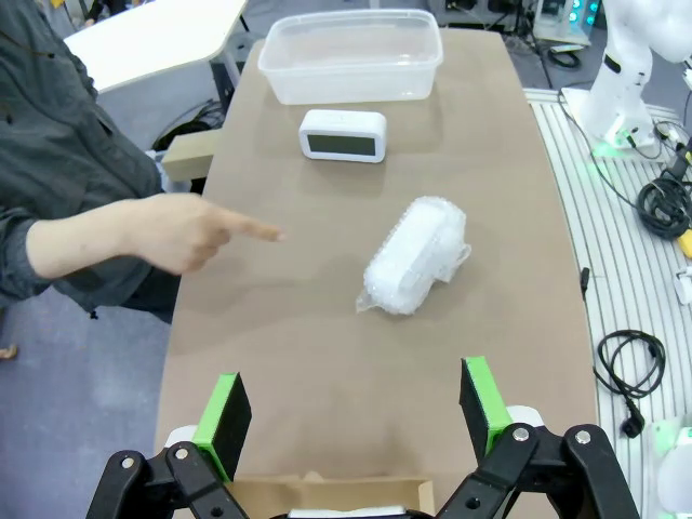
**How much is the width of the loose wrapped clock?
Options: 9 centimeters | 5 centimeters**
9 centimeters

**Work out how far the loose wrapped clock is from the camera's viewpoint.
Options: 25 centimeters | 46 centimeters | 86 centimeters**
46 centimeters

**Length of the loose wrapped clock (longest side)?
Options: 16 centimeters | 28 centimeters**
16 centimeters

